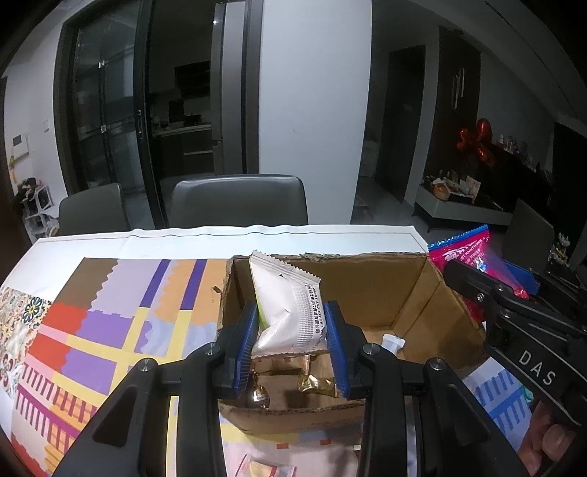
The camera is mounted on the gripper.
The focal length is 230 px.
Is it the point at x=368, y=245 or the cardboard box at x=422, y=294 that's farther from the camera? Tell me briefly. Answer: The point at x=368, y=245 is further.
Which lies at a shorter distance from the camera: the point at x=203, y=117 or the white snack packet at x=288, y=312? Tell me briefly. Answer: The white snack packet at x=288, y=312 is in front.
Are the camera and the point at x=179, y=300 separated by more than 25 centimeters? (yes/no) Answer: Yes
